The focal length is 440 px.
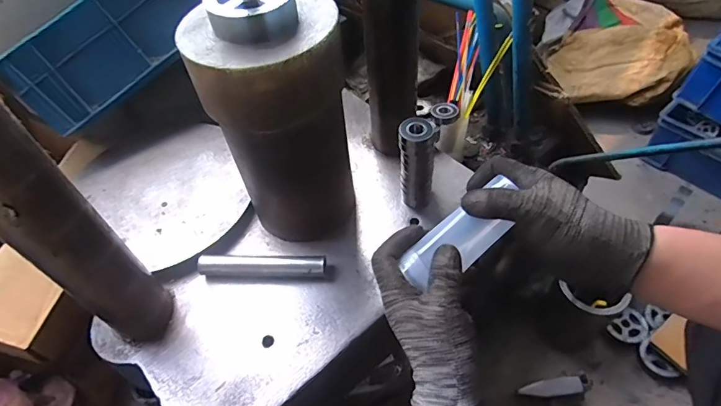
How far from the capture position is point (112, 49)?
0.608 meters

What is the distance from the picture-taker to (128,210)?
1.910 feet

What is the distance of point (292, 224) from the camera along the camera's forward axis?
53.1 cm

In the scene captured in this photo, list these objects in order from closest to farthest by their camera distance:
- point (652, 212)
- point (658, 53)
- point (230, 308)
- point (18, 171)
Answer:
point (18, 171) < point (230, 308) < point (652, 212) < point (658, 53)

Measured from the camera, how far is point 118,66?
61.7 cm

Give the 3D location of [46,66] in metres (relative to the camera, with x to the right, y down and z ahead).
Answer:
(-0.409, -0.178, 0.577)

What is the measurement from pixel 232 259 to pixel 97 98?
0.316 m

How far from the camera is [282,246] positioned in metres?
0.556

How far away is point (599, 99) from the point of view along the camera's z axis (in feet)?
4.065

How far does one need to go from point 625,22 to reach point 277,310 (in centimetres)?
136.7

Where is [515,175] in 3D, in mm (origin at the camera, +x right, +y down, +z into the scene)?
(137, -24, 393)

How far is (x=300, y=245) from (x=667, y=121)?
3.387 feet

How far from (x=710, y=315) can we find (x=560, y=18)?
4.072ft

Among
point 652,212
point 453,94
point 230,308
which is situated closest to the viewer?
point 230,308

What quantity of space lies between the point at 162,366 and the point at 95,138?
443 millimetres

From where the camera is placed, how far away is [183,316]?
50.6cm

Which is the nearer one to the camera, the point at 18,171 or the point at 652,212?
the point at 18,171

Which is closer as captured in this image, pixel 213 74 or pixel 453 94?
pixel 213 74

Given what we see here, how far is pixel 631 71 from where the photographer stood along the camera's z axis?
4.000 ft

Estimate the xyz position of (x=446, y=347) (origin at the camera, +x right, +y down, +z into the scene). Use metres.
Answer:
(0.067, 0.113, 0.347)

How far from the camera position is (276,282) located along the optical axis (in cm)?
52.0

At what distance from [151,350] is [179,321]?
4.0 centimetres

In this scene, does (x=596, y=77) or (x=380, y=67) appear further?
(x=596, y=77)
